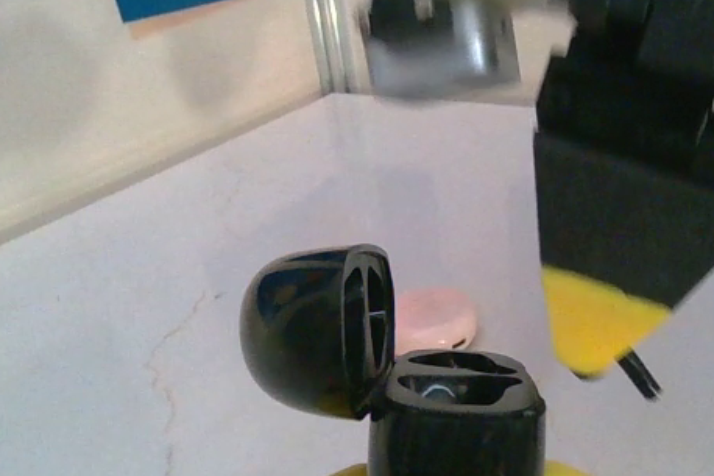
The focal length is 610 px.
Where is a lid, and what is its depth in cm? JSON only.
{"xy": [317, 323], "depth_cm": 6.6}
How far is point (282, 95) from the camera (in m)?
0.749
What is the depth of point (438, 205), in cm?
46.7
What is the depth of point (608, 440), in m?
0.256
